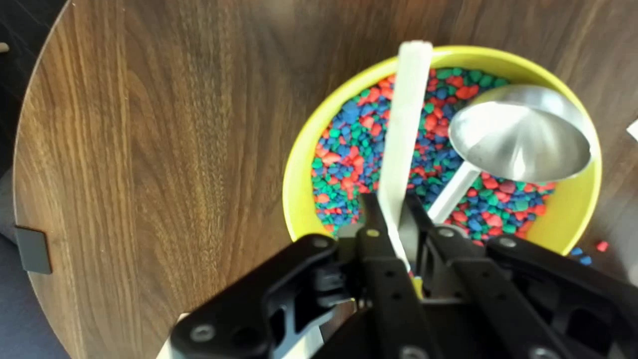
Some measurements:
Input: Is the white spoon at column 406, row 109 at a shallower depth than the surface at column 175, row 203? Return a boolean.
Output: True
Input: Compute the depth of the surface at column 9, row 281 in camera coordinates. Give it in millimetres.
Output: 1028 mm.
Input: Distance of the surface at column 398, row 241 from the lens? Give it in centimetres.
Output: 16.4 cm.
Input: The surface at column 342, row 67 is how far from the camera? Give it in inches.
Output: 9.7 in.
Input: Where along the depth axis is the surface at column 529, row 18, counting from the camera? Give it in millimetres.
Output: 225 mm.
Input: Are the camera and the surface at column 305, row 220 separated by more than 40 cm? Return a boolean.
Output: False
